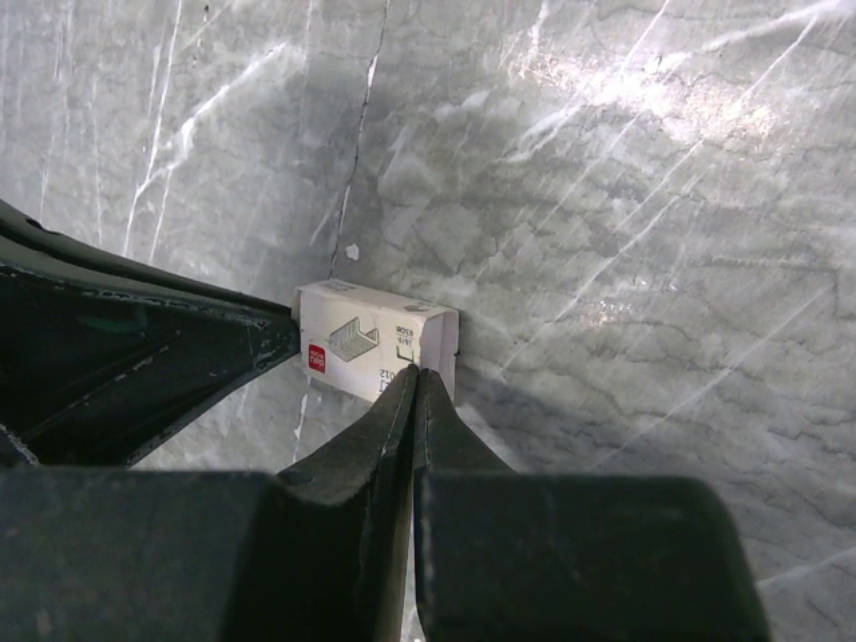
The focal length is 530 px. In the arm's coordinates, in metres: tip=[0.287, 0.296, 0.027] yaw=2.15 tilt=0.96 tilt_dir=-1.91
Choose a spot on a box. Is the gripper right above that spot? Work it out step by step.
Box: pixel (361, 333)
Going straight down, the gripper lands at: (450, 373)
Offset right in the picture ≈ -0.019 m
Offset up in the picture ≈ 0.013 m
Picture right, in the arm's axes = (cos(yaw), sin(yaw)) = (cos(2.15), sin(2.15)) = (-0.547, 0.837)
Picture up, in the arm's axes = (-sin(yaw), cos(yaw)) = (-0.837, -0.547)
Move = offset right × picture right + offset up × picture up = -0.019 × (-0.547, 0.837) + 0.013 × (-0.837, -0.547) = (0.000, -0.023) m
Target = tip + move = (0.287, 0.296) + (0.000, -0.023) = (0.287, 0.273) m
Distance to move = √(0.000² + (-0.023)²) = 0.023 m
Lined up (within 0.02 m)? 0.023 ≥ 0.02, so no
